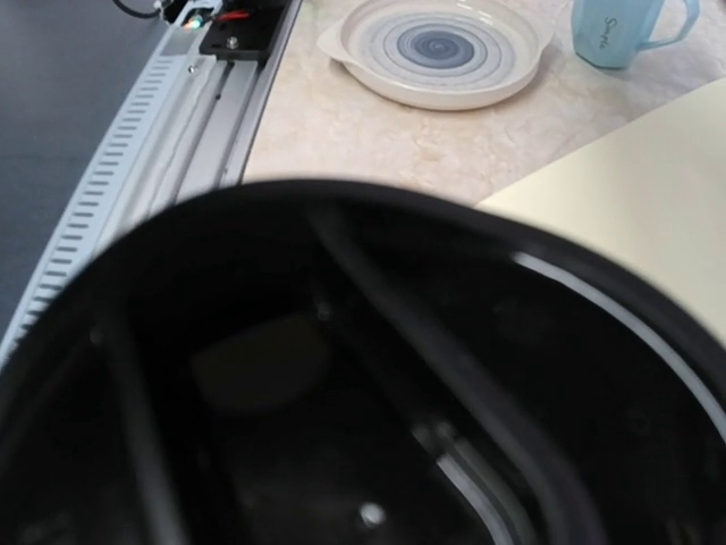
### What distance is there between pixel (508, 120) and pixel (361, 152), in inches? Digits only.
5.1

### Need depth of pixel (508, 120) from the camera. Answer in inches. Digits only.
18.4

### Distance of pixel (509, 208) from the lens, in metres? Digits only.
0.253

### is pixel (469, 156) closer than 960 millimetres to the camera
yes

